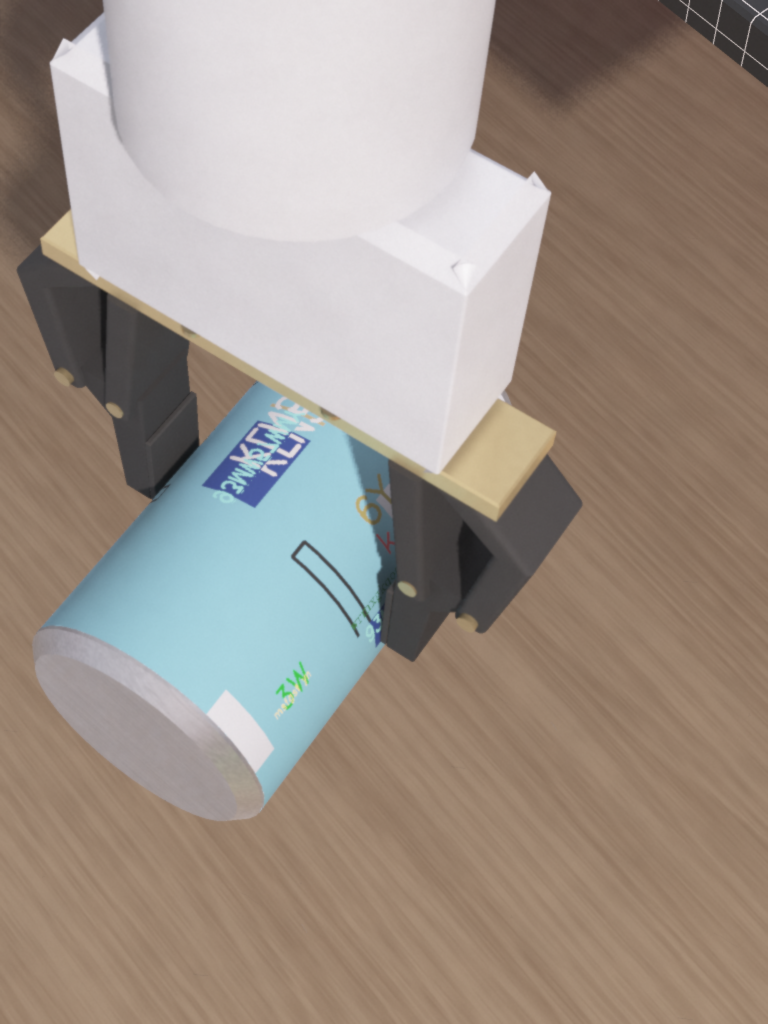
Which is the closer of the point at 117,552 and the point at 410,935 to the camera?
the point at 117,552

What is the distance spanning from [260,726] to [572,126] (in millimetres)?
1590

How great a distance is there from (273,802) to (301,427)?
1149 mm

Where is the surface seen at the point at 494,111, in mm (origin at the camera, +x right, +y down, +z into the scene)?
(120, -437, 1898)

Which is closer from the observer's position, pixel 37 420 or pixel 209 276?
pixel 209 276

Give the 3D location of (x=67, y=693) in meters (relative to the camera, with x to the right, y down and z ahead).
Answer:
(-0.073, 0.042, 0.404)

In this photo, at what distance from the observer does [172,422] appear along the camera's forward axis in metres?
0.411

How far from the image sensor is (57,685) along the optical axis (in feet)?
1.326

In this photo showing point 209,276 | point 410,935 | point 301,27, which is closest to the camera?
point 301,27

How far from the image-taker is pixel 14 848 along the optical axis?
1.505 metres

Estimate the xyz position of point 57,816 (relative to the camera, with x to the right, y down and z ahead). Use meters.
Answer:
(-0.285, 0.265, 1.518)

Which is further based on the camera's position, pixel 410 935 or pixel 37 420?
pixel 37 420

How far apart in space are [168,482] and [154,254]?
96 millimetres

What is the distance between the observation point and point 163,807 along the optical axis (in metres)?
1.520

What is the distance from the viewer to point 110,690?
0.384m

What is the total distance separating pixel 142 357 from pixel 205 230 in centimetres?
6.9

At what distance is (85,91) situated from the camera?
30.3cm

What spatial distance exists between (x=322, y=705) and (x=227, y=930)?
1117 mm

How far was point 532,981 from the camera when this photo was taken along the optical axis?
144.1 centimetres

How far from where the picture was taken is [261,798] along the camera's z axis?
39.2cm

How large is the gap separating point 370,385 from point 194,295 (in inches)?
1.60

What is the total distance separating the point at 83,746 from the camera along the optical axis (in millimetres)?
1549

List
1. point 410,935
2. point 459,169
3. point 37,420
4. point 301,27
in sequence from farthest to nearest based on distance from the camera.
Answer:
point 37,420
point 410,935
point 459,169
point 301,27
